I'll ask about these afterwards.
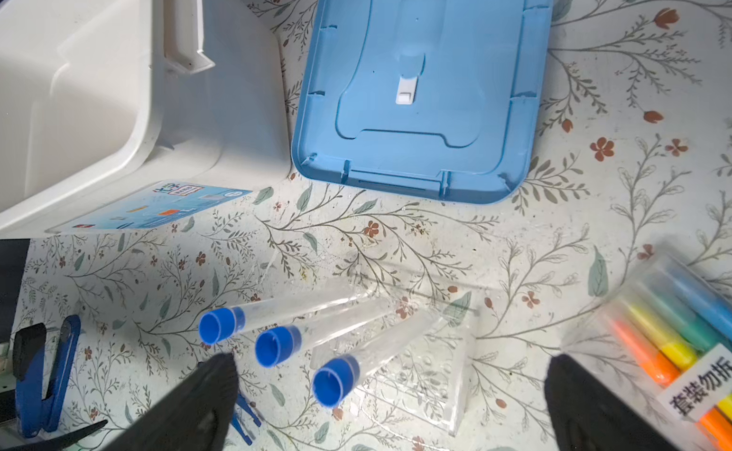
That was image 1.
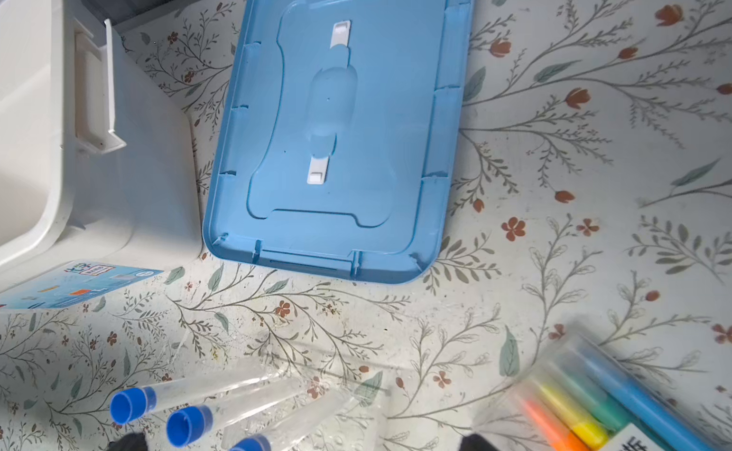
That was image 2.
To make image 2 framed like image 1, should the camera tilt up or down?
down
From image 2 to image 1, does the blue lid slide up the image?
yes
